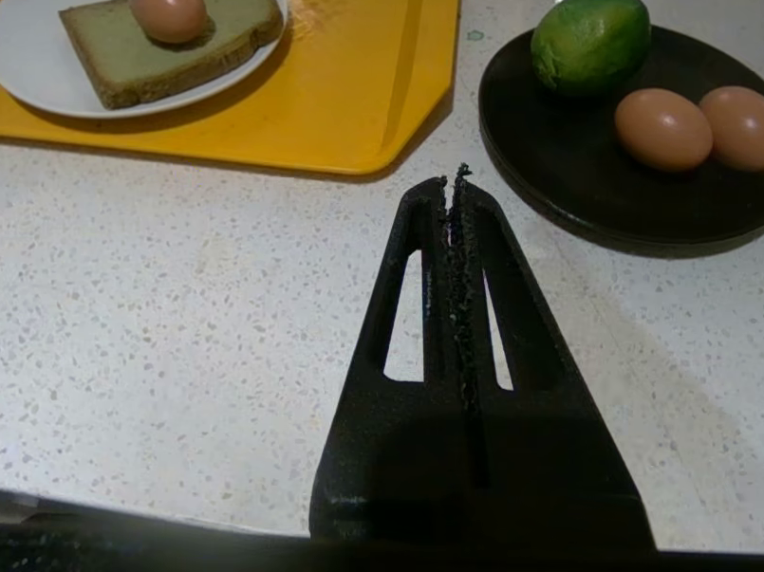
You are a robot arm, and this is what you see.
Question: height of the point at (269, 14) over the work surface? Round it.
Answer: Approx. 0.04 metres

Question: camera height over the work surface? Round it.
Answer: Approx. 0.28 metres

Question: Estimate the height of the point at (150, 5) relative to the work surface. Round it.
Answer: Approx. 0.05 metres

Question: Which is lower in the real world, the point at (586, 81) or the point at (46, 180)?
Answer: The point at (46, 180)

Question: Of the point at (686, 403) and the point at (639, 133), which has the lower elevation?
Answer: The point at (686, 403)

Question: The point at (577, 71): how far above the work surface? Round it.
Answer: Approx. 0.04 metres

